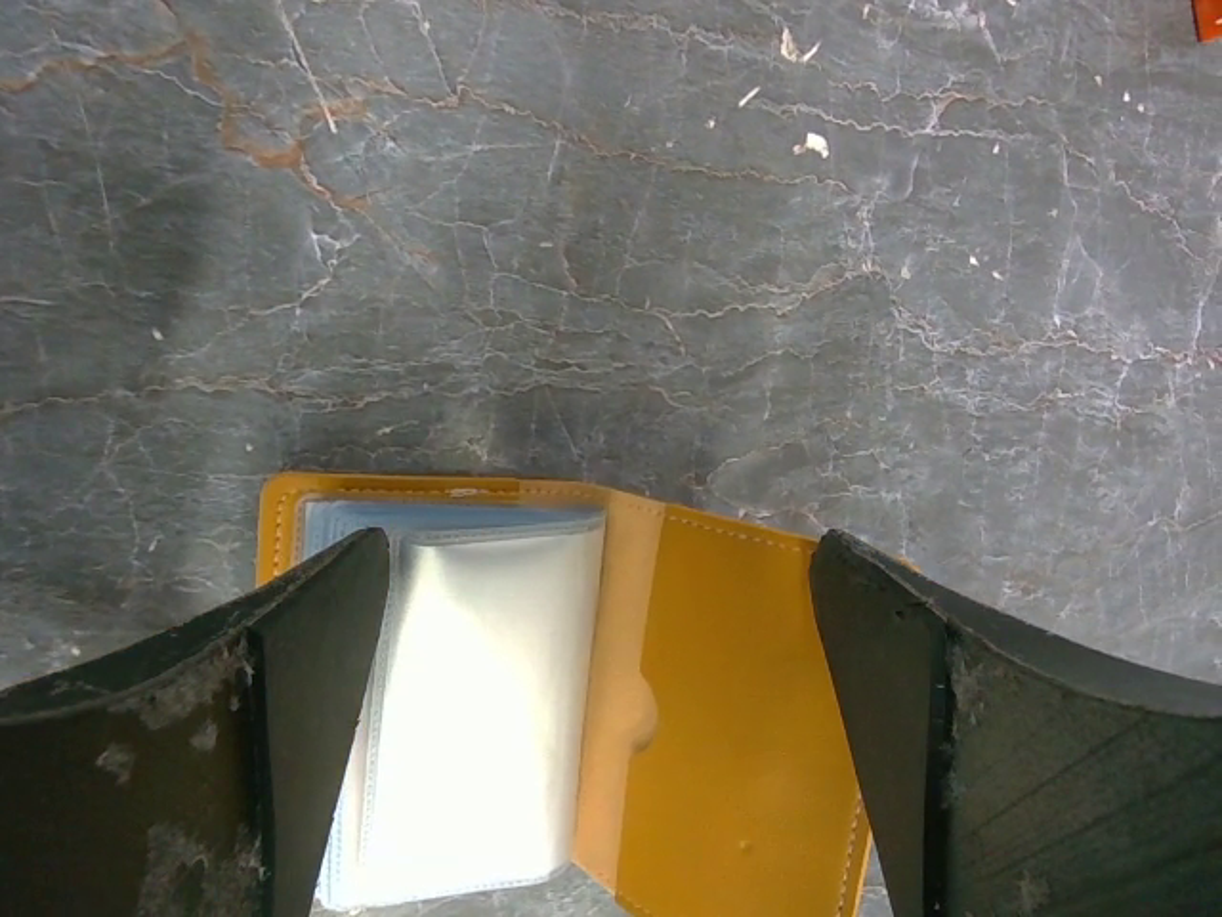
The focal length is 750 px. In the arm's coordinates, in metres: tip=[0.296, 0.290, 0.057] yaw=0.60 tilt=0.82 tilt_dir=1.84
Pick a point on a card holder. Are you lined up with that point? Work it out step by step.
Card holder: pixel (736, 707)
Going straight down, the gripper lands at: (564, 526)
Error right in the picture ≈ 0.030 m
Error up in the picture ≈ -0.036 m
Picture right, in the arm's axes = (cos(yaw), sin(yaw)) = (cos(0.60), sin(0.60)) = (0.825, 0.565)
Picture up, in the arm's axes = (-sin(yaw), cos(yaw)) = (-0.565, 0.825)
Move = error right · picture right + error up · picture up = 0.030 · (0.825, 0.565) + (-0.036) · (-0.565, 0.825) = (0.045, -0.013) m
Goal = tip + move = (0.296, 0.290) + (0.045, -0.013) = (0.341, 0.277) m
Length of the move = √(0.045² + (-0.013)²) = 0.047 m
Lined up (within 0.02 m)? 0.047 ≥ 0.02, so no
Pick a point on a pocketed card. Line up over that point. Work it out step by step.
Pocketed card: pixel (487, 707)
Going straight down, the gripper lands at: (564, 526)
Error right in the picture ≈ -0.019 m
Error up in the picture ≈ -0.040 m
Picture right, in the arm's axes = (cos(yaw), sin(yaw)) = (cos(0.60), sin(0.60)) = (0.825, 0.565)
Picture up, in the arm's axes = (-sin(yaw), cos(yaw)) = (-0.565, 0.825)
Move = error right · picture right + error up · picture up = -0.019 · (0.825, 0.565) + (-0.040) · (-0.565, 0.825) = (0.007, -0.044) m
Goal = tip + move = (0.296, 0.290) + (0.007, -0.044) = (0.303, 0.246) m
Length of the move = √(0.007² + (-0.044)²) = 0.045 m
Lined up already (within 0.02 m)? 0.045 ≥ 0.02, so no
